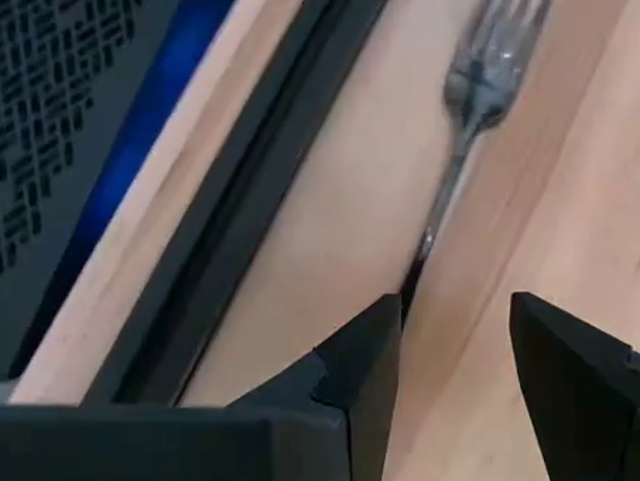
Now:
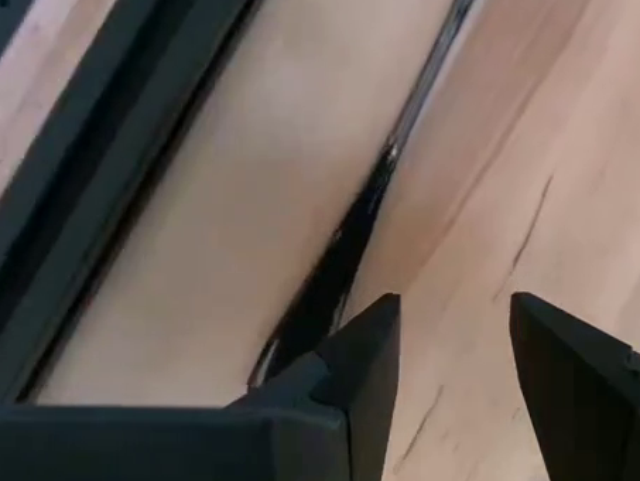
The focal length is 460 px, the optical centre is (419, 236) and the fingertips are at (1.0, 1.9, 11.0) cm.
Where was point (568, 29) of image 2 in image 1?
[544, 176]
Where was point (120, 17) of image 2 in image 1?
[191, 215]
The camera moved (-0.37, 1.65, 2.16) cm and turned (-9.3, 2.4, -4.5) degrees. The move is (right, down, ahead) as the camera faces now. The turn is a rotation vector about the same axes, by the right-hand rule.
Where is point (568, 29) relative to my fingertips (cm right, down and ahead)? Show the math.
Match in image 1: (544, 176)
Lens distortion: small
Corrected for the turn = (544, 176) rotated by (9.3, -2.4, 4.5) degrees = (535, 109)
Parallax in y = 109 - 29 = 80 px
Pixels from centre = 109 - 236 = -127 px
Depth = (focal length * move down - pixels from centre * move ahead) / parallax = (460 * 1.65 - (-127) * 2.16) / 80 = (759 - (-274.32)) / 80 = 1033.32 / 80 = 12.9 cm
Right of the camera = (x - centre x) * depth / focal length = (568 - 419) * 12.9 / 460 = 4.2 cm
Down from the camera = (y - centre y) * depth / focal length = (29 - 236) * 12.9 / 460 = -5.8 cm
From the fingertips = (right, down, depth) - fingertips = (4.2, -5.8, 12.9) - (1.0, 1.9, 11.0) = (3.2, -7.7, 1.9) cm
Between the fingers? no
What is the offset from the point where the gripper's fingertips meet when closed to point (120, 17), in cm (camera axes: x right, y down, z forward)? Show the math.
Match in image 1: (191, 215)
Lens distortion: small
Corrected for the turn = (191, 215) rotated by (9.3, -2.4, 4.5) degrees = (166, 118)
Parallax in y = 118 - 17 = 101 px
Pixels from centre = 118 - 236 = -118 px
Depth = (focal length * move down - pixels from centre * move ahead) / parallax = (460 * 1.65 - (-118) * 2.16) / 101 = (759 - (-254.88)) / 101 = 1013.88 / 101 = 10.0 cm
Right of the camera = (x - centre x) * depth / focal length = (120 - 419) * 10.0 / 460 = -6.5 cm
Down from the camera = (y - centre y) * depth / focal length = (17 - 236) * 10.0 / 460 = -4.8 cm
From the fingertips = (right, down, depth) - fingertips = (-6.5, -4.8, 10.0) - (1.0, 1.9, 11.0) = (-7.5, -6.7, -1.0) cm
Between the fingers? no
